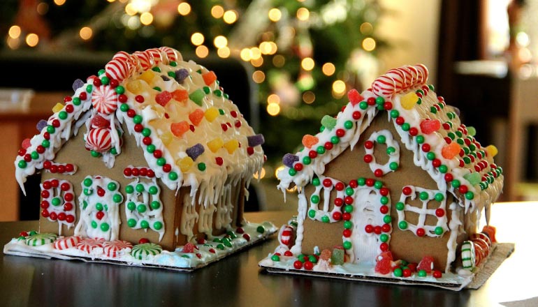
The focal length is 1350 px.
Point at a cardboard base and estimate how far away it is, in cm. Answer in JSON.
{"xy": [152, 261], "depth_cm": 112.4}
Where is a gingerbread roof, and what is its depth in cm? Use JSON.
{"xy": [155, 122], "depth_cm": 114.6}
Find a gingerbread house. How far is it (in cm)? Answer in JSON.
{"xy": [143, 166], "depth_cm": 115.0}
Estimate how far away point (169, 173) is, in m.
1.13
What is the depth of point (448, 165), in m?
1.08
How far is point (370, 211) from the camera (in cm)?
111.8
